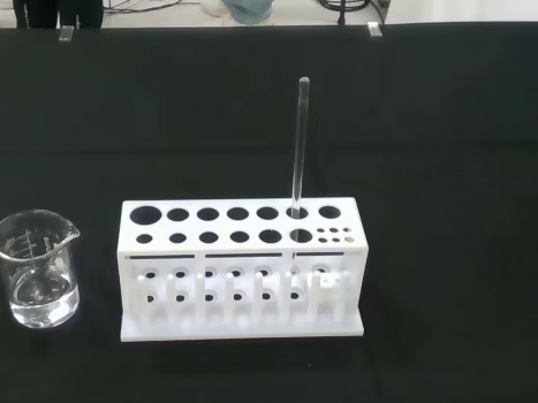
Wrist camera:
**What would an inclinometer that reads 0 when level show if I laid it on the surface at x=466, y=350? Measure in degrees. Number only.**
0

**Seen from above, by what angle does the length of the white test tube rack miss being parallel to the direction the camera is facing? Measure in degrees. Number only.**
82

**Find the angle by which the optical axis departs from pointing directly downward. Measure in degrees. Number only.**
50

